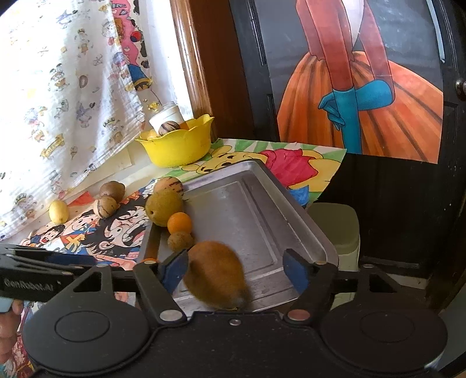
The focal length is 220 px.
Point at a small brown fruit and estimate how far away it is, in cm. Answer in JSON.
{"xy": [105, 206], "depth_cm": 36.7}
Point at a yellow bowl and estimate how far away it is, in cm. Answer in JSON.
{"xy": [180, 147], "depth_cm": 48.7}
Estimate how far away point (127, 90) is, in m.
0.493
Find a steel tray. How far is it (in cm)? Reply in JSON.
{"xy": [238, 205], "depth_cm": 31.3}
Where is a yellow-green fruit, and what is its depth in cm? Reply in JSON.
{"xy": [165, 202], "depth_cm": 28.7}
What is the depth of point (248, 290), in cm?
18.4
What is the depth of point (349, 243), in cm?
55.7
